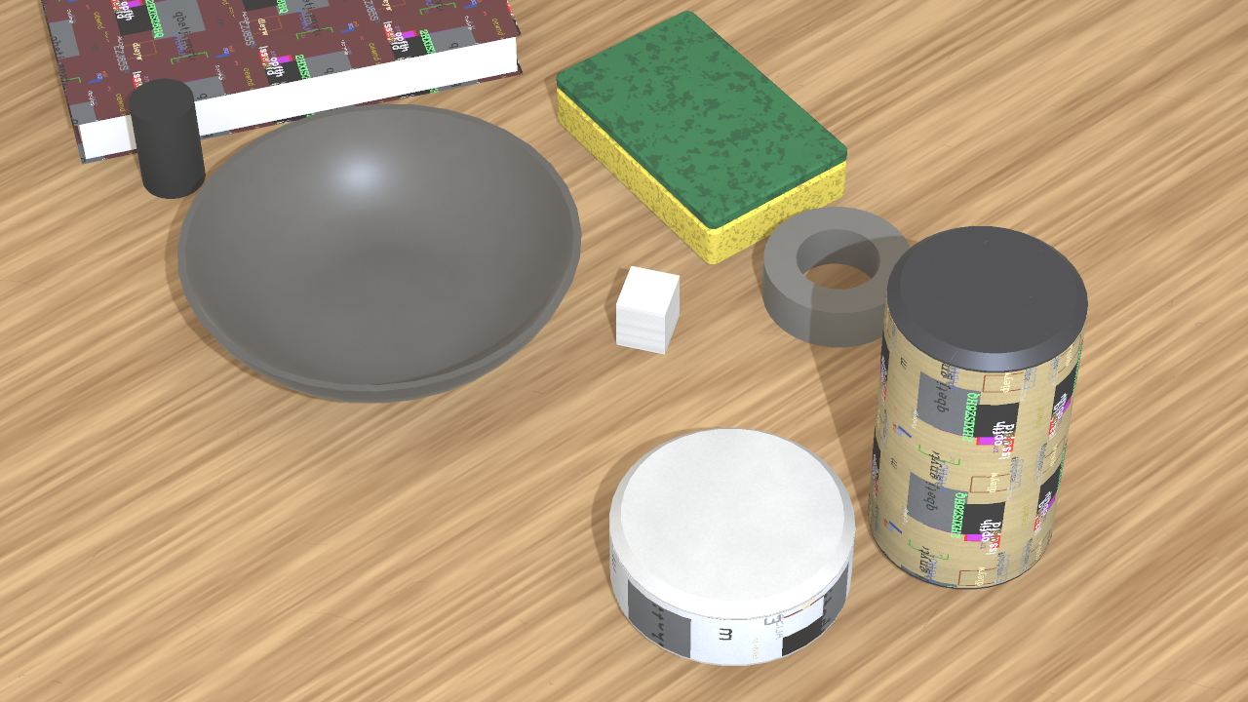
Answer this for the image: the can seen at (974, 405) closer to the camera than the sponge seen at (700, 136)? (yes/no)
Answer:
Yes.
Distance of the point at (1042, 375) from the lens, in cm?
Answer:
95.2 centimeters.
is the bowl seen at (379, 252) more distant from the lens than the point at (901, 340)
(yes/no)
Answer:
Yes.
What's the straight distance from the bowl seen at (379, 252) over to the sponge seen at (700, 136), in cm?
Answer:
13.4 centimeters.
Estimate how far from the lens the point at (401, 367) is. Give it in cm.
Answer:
110.0 centimeters.
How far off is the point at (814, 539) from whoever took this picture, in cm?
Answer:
100.3 centimeters.
